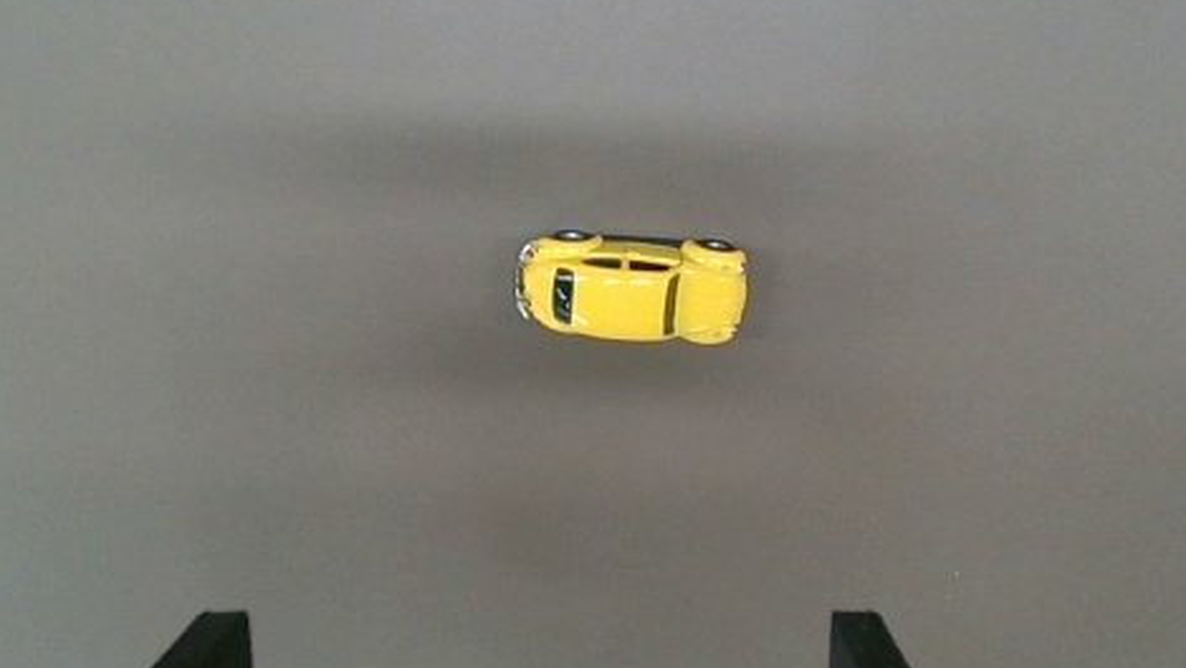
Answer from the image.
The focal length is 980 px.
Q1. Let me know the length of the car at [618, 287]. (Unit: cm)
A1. 10.7 cm

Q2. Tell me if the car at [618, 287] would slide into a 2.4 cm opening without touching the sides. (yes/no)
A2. No

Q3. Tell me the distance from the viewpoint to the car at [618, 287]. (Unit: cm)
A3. 44.5 cm

